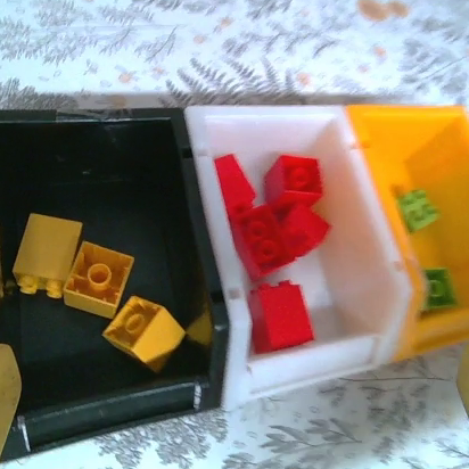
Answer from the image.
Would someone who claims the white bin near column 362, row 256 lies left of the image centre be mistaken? Yes.
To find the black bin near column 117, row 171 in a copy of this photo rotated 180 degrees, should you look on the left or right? Right.
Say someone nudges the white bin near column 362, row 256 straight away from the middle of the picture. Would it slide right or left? Right.
